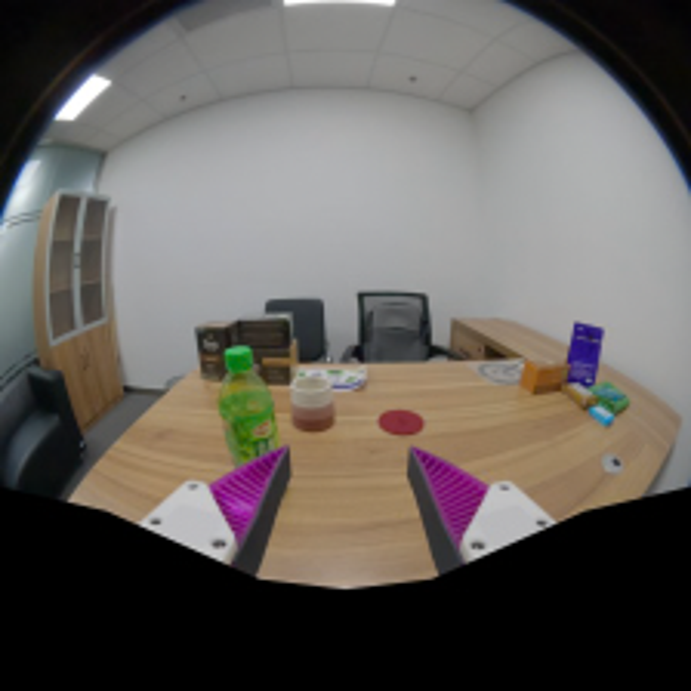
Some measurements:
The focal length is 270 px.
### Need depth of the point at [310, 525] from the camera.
About 0.9 feet.

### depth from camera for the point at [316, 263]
About 5.9 feet.

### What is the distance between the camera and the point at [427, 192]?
About 5.5 feet.

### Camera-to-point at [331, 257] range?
About 5.8 feet.

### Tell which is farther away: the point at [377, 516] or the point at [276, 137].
The point at [276, 137].

